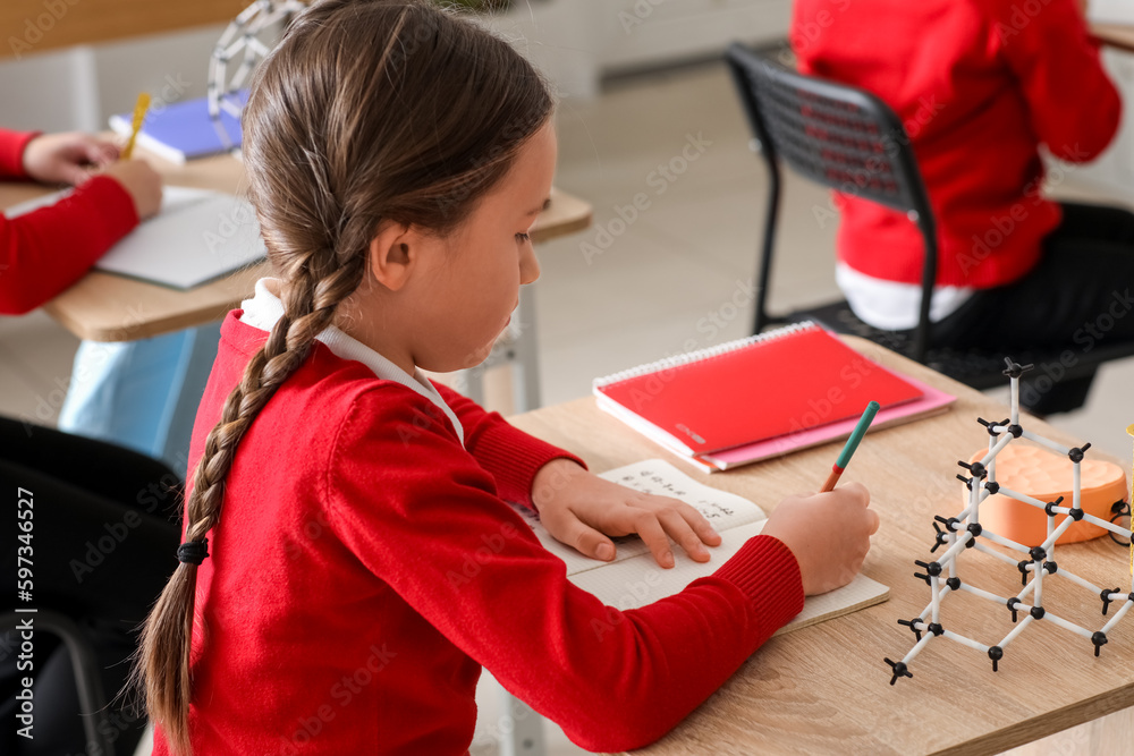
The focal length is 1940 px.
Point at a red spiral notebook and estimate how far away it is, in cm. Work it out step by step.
Position in the image: (761, 396)
Opposite edges: (601, 406), (948, 396)
Span in pixels = √((948 − 601)² + (406 − 396)²) = 347 px
Real span ≈ 25.2 cm
Distance = focal length × real span ÷ span in pixels = 1940 × 25.2 ÷ 347 = 140.9 cm
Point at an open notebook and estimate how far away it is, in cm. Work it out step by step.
Position in the image: (669, 582)
Opposite edges: (523, 517), (887, 588)
Span in pixels = √((887 − 523)² + (588 − 517)²) = 371 px
Real span ≈ 23.5 cm
Distance = focal length × real span ÷ span in pixels = 1940 × 23.5 ÷ 371 = 122.9 cm
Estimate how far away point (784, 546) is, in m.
1.173
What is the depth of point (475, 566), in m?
1.076
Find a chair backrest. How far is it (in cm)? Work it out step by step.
Position in the image: (832, 153)
Opposite edges: (739, 44), (932, 289)
Span in pixels = √((932 − 739)² + (289 − 44)²) = 312 px
Real span ≈ 30.7 cm
Distance = focal length × real span ÷ span in pixels = 1940 × 30.7 ÷ 312 = 190.9 cm
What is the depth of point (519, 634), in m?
1.072
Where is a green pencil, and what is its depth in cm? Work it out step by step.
Position in the image: (851, 446)
Opposite edges: (826, 490), (876, 401)
Span in pixels = √((876 − 826)² + (490 − 401)²) = 102 px
Real span ≈ 6.2 cm
Distance = focal length × real span ÷ span in pixels = 1940 × 6.2 ÷ 102 = 117.9 cm
